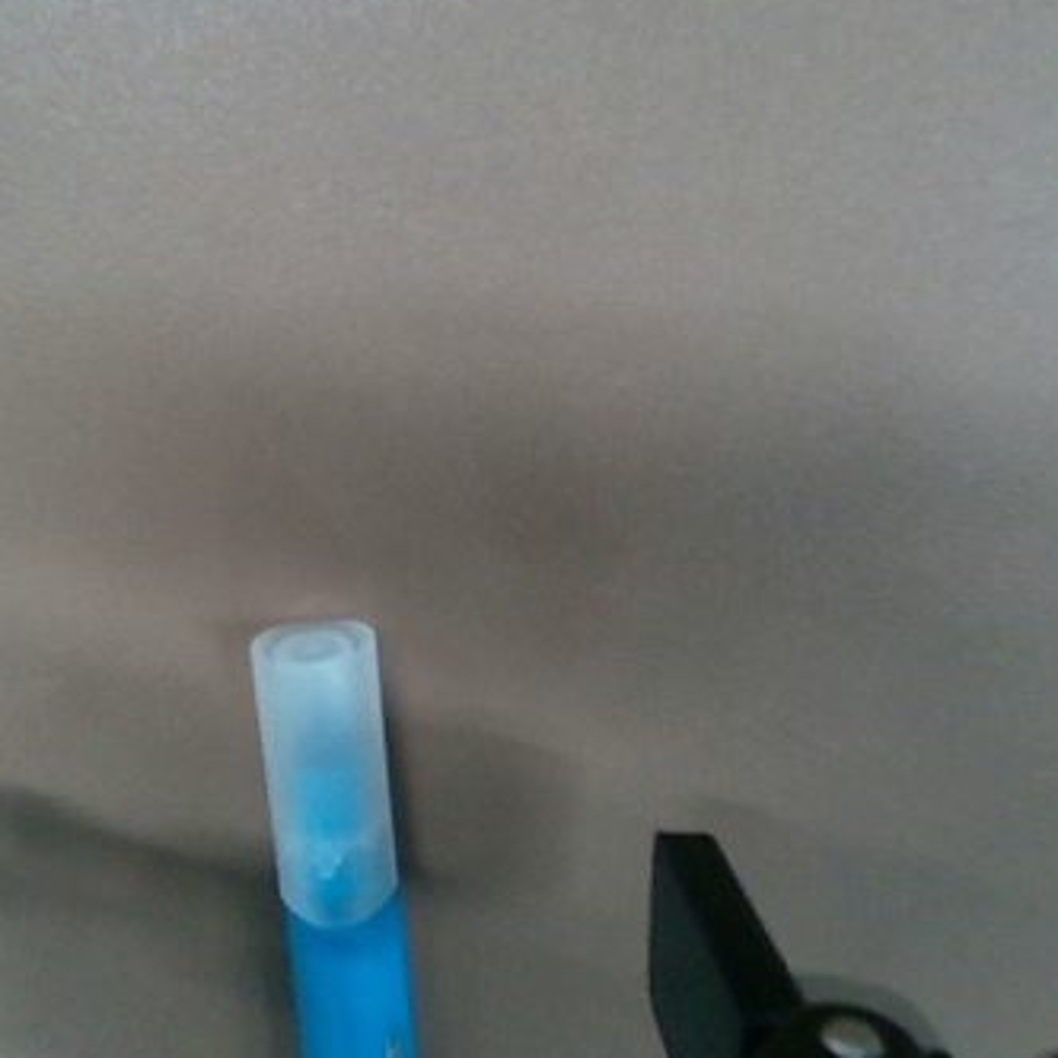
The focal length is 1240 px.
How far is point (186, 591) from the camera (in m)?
0.156
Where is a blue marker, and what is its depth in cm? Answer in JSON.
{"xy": [313, 667], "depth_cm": 15.2}
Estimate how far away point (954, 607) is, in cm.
15.6
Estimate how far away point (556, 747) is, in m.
0.161
